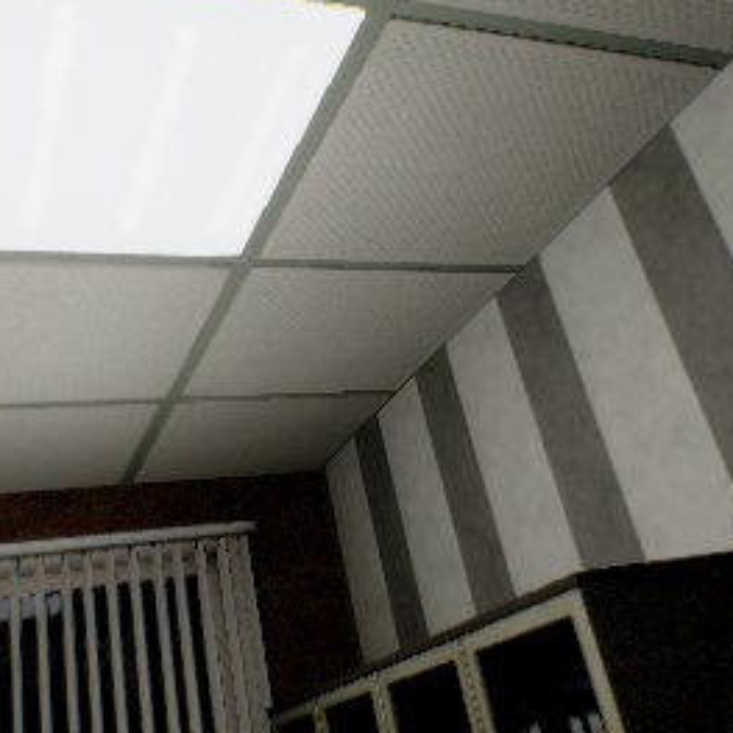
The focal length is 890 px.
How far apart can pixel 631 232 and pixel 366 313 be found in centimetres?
93

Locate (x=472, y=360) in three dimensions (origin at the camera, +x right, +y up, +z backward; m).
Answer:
(0.39, 0.03, -3.35)

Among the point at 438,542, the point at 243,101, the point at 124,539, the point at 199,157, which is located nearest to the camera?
the point at 243,101

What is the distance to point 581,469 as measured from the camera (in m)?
2.83

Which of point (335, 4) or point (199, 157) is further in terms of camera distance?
point (199, 157)

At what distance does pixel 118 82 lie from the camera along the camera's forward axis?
1.81 m

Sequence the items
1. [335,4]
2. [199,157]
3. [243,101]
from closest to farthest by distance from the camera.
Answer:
[335,4] < [243,101] < [199,157]

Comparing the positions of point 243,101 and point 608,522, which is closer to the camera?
point 243,101

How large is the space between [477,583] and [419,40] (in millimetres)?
2116

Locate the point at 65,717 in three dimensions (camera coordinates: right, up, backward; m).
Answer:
(-1.29, -1.48, -3.89)

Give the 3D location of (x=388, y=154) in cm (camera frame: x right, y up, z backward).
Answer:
(5, 55, -226)

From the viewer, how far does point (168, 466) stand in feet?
13.4

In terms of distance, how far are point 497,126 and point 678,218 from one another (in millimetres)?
576

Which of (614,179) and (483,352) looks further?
(483,352)

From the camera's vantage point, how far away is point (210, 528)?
164 inches

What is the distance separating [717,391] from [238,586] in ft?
8.44

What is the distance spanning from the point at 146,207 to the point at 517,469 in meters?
1.59

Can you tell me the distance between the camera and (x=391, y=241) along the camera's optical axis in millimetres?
2664

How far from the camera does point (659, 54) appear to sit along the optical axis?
7.04ft

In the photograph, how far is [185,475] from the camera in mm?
4247

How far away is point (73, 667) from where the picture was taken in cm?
367

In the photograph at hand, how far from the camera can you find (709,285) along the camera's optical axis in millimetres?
2345

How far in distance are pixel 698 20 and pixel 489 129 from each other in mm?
540
